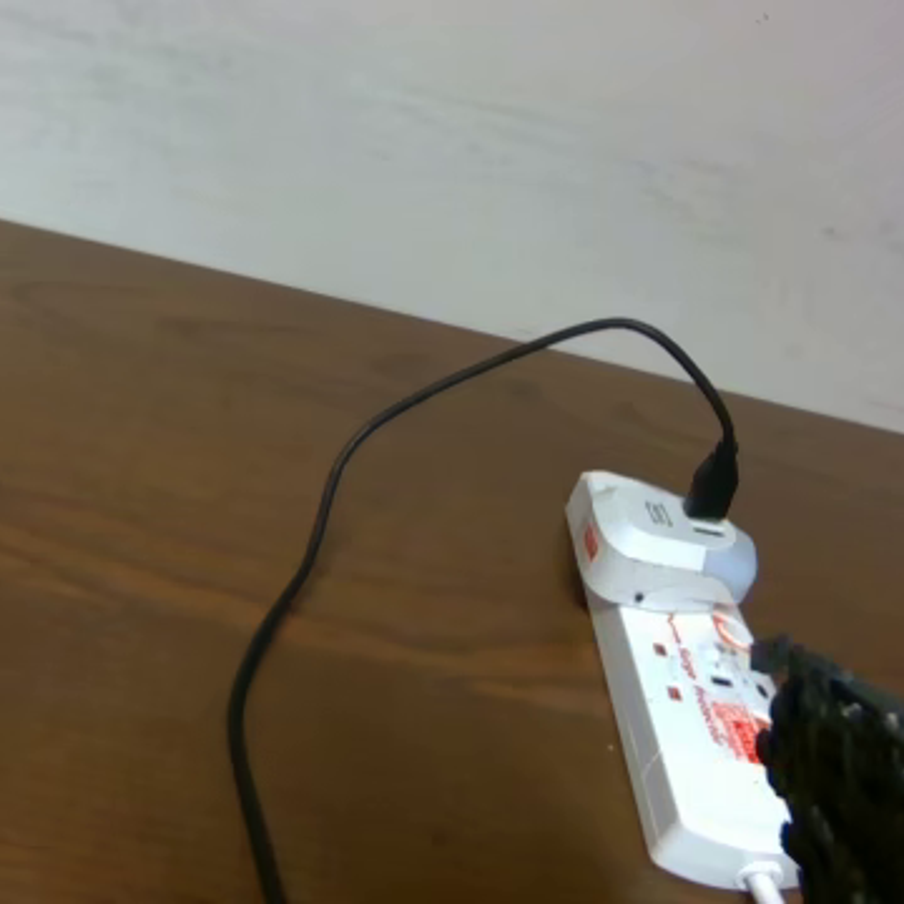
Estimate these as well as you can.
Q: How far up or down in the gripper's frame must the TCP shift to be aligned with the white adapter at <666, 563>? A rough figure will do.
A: Move the gripper 100 millimeters down.
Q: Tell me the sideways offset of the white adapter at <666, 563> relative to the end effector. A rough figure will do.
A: From here, 123 millimeters to the right.
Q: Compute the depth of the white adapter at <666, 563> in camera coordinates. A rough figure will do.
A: Somewhere near 314 millimeters.
